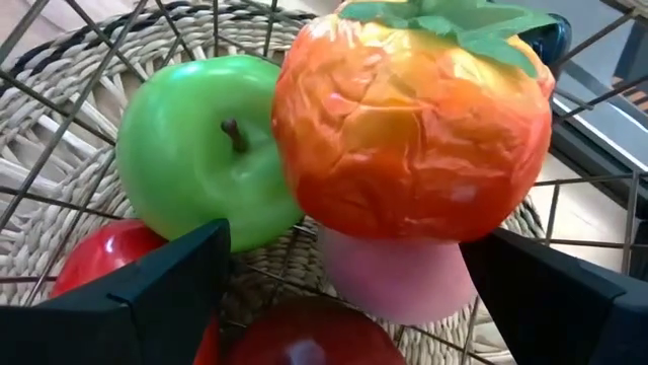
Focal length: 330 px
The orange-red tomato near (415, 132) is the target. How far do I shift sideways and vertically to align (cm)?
Right 0.9 cm; up 4.1 cm
